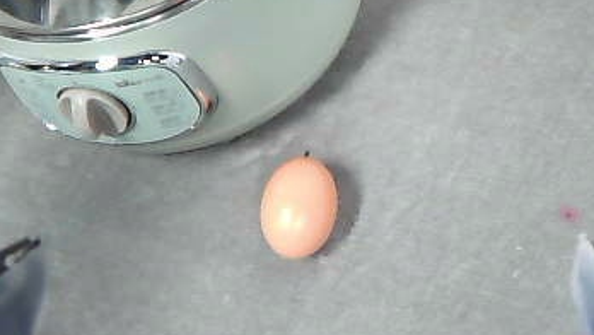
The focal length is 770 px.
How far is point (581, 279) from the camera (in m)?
0.14
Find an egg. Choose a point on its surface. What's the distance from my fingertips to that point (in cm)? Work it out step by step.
Where the fingertips would meet: at (327, 259), depth: about 13.4 cm
Egg: at (299, 205), depth: about 41.3 cm
Ahead = object depth - fingertip depth = 41.3 - 13.4 = 27.9 cm
Right of the fingertips: about -1.5 cm
Down from the fingertips: about 2.6 cm
Total distance = sqrt(ahead^2 + right^2 + down^2) = sqrt(27.9^2 + (-1.5)^2 + 2.6^2) = 28.1 cm
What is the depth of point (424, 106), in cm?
47.0
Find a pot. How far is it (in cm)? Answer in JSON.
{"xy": [265, 45], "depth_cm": 41.5}
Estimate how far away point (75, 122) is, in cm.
41.3
